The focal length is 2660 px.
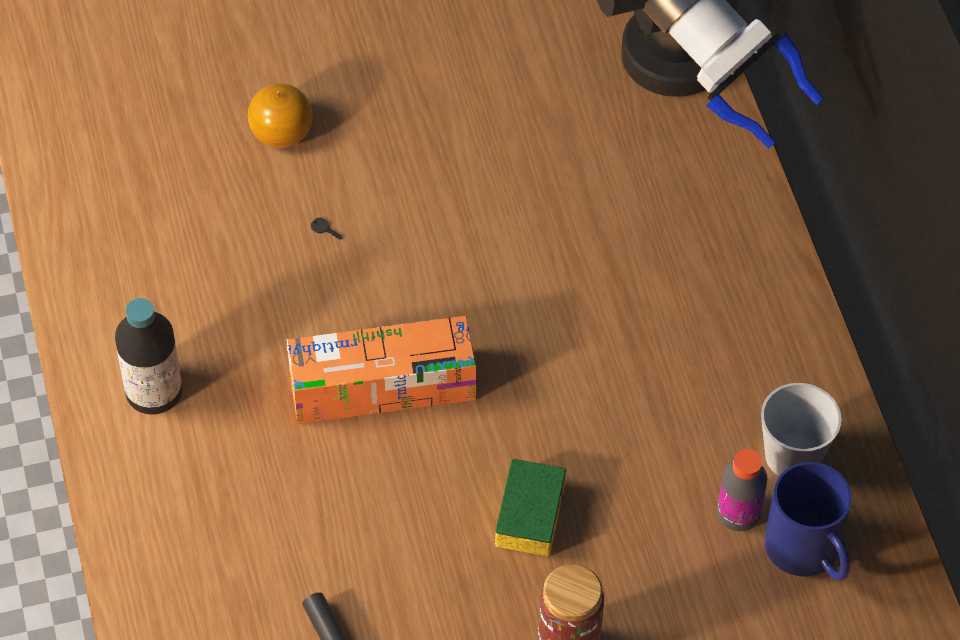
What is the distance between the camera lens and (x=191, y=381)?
2.989 m

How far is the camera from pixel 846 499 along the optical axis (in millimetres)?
2809

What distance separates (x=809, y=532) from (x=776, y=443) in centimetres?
12.1

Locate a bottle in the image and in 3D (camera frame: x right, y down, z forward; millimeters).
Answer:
[148, 359], at (-357, 43, 2871)

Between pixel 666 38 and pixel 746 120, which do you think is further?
pixel 666 38

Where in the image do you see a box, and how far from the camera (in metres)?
[382,369], 2.916 metres

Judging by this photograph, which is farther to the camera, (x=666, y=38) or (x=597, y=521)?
(x=666, y=38)

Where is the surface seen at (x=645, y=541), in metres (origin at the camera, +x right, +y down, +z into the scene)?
(0.179, 0.239, 2.880)

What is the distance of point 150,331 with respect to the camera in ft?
9.379

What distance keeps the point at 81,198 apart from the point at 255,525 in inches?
19.37

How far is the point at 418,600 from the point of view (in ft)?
9.312

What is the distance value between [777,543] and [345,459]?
48.3 centimetres

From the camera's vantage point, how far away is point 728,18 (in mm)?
2824

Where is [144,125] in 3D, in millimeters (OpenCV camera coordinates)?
(-402, -233, 3189)

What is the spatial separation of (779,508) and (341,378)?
499 mm

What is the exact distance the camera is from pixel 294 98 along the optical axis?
3128 millimetres

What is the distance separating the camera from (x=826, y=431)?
291.0 cm

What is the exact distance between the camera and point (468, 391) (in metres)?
2.960
